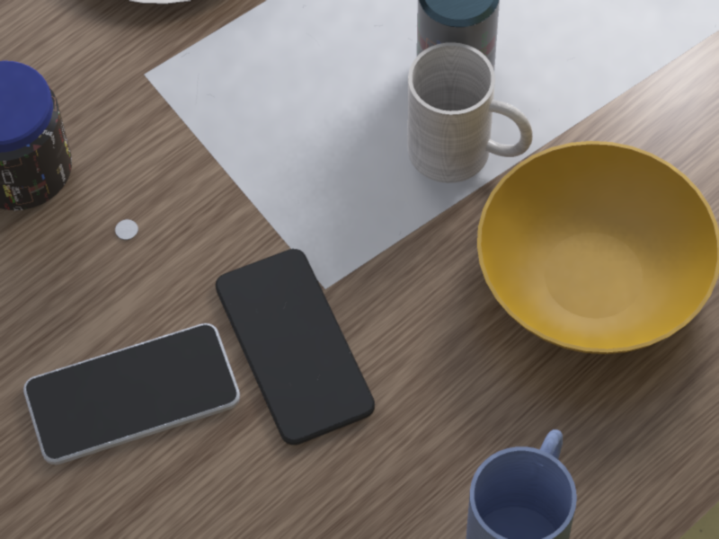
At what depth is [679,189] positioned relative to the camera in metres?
1.592

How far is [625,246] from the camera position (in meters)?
1.614

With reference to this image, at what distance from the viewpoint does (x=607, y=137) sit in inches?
65.72

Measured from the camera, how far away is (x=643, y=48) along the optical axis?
1.712 metres

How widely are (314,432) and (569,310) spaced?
0.749 feet

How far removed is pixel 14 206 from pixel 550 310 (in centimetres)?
44.4

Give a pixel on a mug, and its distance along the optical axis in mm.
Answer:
(458,133), 1585 mm

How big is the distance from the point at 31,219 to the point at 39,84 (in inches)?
4.78

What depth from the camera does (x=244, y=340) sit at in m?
1.572

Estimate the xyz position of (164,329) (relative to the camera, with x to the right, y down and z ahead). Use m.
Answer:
(-0.155, 0.048, 1.588)

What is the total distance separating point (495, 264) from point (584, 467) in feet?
0.578

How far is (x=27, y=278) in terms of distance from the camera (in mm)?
1613

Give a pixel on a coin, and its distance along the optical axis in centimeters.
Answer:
(126, 230), 163.1 centimeters

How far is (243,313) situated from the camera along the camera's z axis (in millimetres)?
1584

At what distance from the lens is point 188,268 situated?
1615 mm

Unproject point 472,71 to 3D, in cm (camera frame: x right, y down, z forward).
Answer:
(9.1, -16.0, 161.4)
